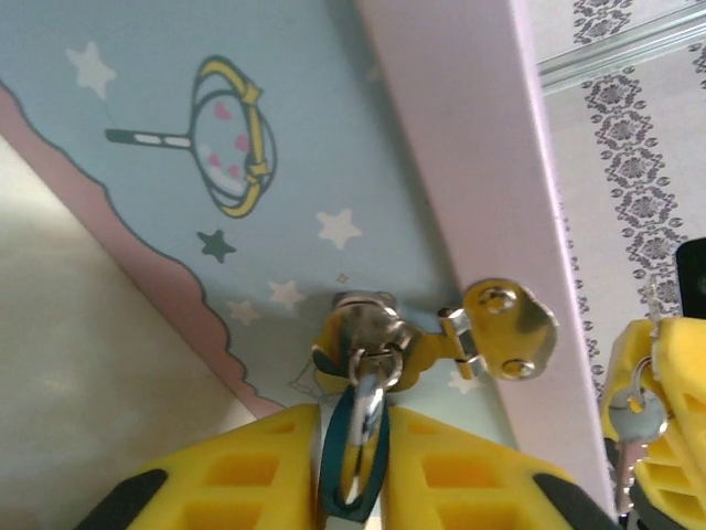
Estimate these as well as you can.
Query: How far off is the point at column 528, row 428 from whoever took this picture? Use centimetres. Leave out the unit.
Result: 8.2
